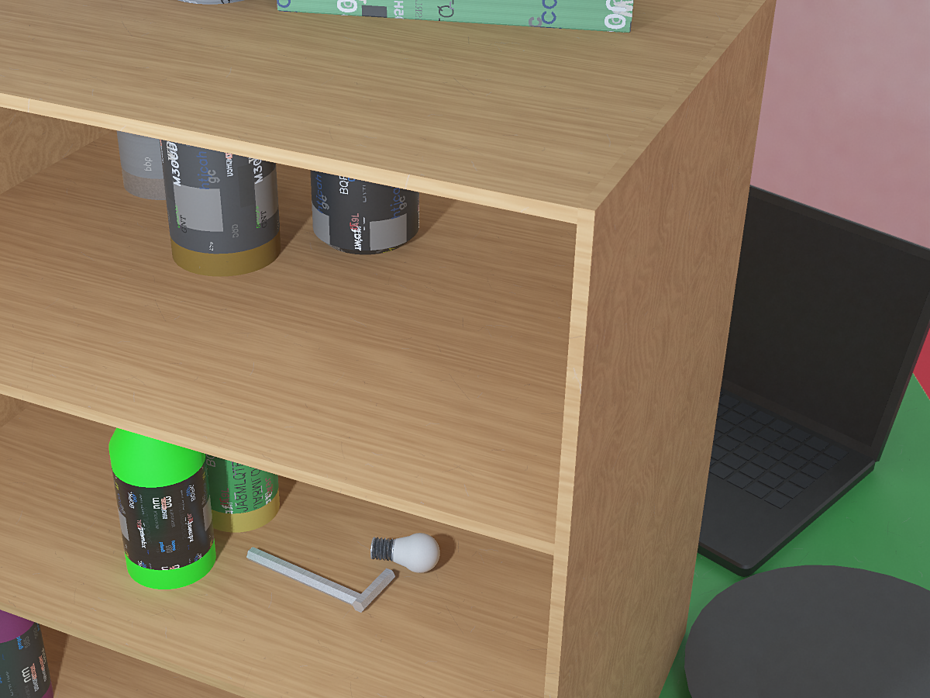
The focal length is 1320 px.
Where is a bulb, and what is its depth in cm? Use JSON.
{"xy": [408, 551], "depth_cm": 78.5}
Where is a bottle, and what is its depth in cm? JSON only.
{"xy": [163, 510], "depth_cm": 75.0}
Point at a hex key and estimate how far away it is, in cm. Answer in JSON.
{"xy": [322, 582], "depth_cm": 77.7}
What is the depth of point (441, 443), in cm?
63.6
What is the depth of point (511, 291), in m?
0.76
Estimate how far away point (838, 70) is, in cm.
313.5
